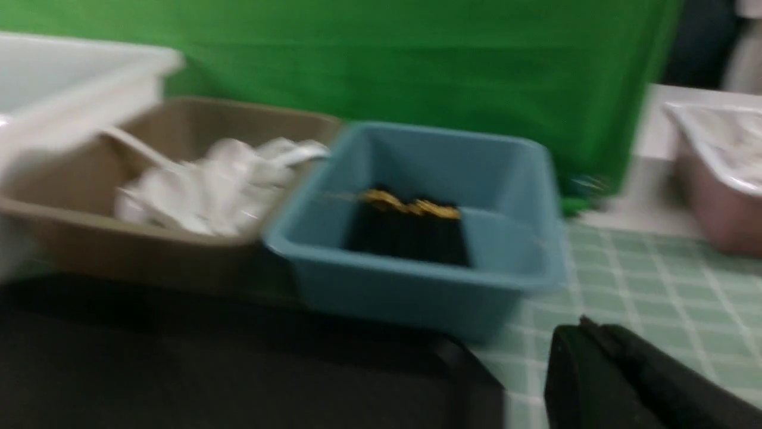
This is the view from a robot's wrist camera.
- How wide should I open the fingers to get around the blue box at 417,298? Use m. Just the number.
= 0.23
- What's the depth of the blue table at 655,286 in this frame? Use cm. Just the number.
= 53
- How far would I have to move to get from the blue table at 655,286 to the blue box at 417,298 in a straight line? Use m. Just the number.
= 0.27
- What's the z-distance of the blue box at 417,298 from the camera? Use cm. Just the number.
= 41
